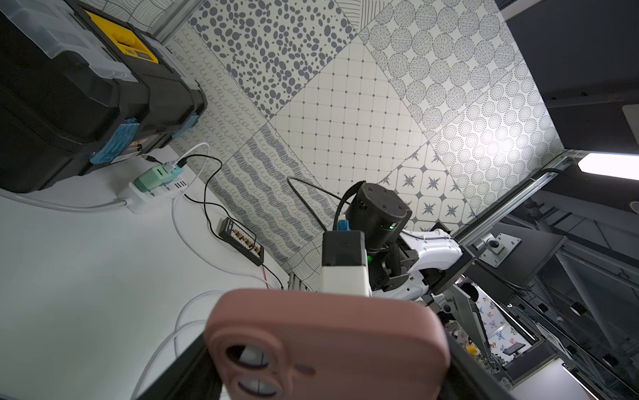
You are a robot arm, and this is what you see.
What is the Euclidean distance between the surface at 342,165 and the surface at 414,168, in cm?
22.5
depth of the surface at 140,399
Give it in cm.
6.1
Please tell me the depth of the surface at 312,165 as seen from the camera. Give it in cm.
72.8
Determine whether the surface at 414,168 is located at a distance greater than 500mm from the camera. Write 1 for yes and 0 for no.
1
